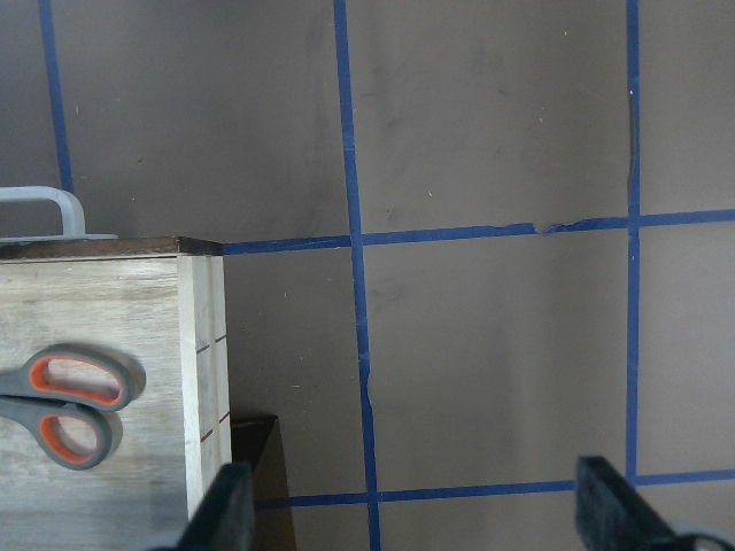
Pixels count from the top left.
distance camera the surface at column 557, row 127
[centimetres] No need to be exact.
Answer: 45 cm
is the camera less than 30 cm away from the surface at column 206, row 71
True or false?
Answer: false
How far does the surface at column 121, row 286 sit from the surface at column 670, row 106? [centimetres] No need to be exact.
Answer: 45 cm
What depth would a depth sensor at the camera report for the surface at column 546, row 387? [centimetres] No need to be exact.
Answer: 48 cm
